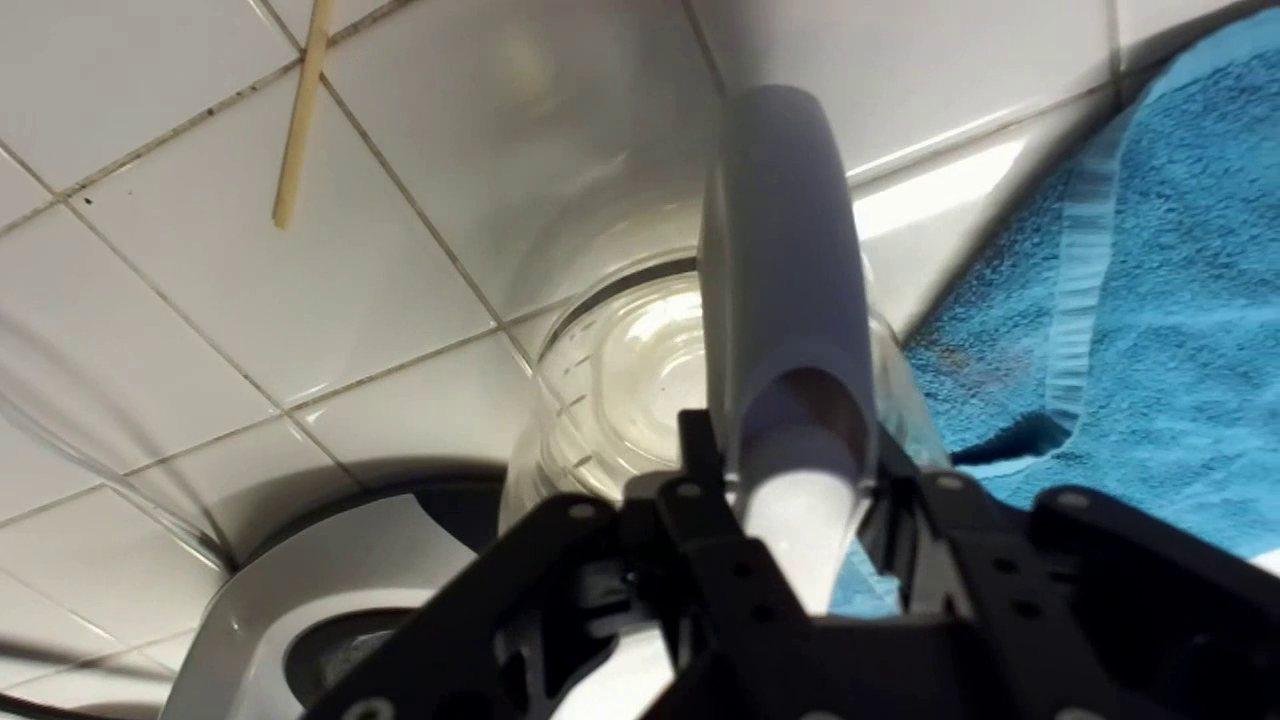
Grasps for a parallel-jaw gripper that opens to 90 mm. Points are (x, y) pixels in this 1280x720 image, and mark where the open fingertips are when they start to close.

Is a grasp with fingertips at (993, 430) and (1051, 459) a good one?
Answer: Yes

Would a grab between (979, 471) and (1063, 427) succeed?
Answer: No

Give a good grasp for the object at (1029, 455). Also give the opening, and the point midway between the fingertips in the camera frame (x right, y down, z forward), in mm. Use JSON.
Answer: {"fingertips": [[995, 421], [1066, 456]], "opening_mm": 40, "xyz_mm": [157, 30, 298]}

